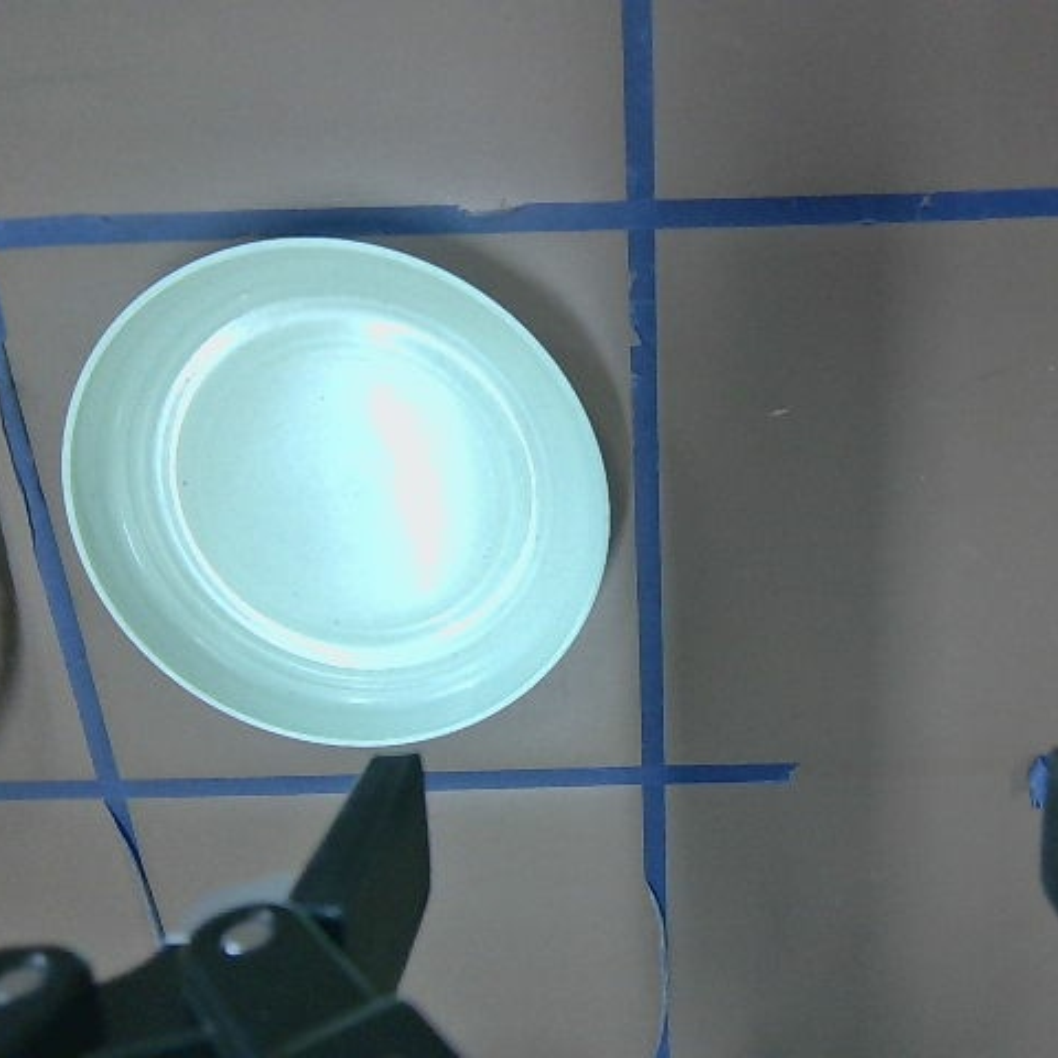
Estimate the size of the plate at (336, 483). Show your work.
Actual size ≈ 19.5 cm
Edge pixels: (65, 491), (605, 491)
Size in pixels = 605 - 65 = 540 px
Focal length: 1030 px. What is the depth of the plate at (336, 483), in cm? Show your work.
Depth = focal length · actual size / size in pixels = 1030 · 19.5 / 540 = 37.2 cm
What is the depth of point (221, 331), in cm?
36.5
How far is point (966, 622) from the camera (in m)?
0.423
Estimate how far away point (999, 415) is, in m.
0.389
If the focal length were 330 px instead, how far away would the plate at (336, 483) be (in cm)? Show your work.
Depth = focal length · actual size / size in pixels = 330 · 19.5 / 540 = 11.9 cm
